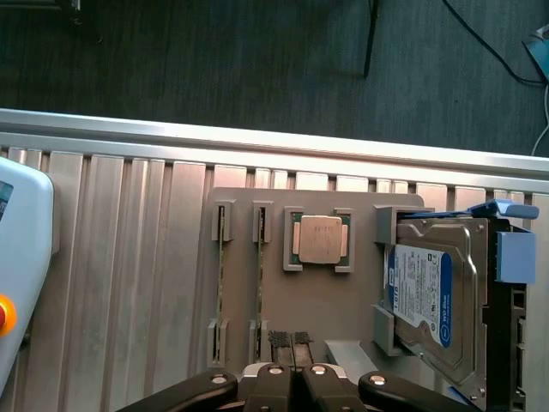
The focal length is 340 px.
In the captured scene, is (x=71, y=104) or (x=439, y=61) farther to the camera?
(x=439, y=61)

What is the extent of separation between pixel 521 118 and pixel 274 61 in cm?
91.9

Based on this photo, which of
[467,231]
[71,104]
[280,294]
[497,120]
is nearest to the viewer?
[467,231]

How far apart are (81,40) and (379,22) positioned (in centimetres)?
105.3

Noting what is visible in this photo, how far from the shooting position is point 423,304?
0.237 meters

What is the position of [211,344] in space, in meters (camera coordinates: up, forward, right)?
(-0.118, 0.295, -0.055)

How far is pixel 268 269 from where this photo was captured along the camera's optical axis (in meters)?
0.318

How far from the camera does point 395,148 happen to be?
13.23 inches

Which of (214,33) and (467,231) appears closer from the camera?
(467,231)

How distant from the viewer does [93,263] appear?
32.4 cm

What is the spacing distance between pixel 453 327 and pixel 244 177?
0.705ft

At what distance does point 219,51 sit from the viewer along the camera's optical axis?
117.1 centimetres

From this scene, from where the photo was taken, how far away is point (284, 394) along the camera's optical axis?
0.080m

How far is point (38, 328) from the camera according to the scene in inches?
12.58

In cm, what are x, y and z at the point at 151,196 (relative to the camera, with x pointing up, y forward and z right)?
(1.3, 32.9, -11.9)

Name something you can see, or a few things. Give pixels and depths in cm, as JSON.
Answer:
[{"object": "grey holder tray", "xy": [326, 300], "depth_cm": 31.8}, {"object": "CPU chip", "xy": [319, 239], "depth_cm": 30.6}, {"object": "hard drive", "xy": [425, 296], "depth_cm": 23.5}]

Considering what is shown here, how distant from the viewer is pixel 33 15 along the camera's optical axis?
1157 mm

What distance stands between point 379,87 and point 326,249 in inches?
41.74
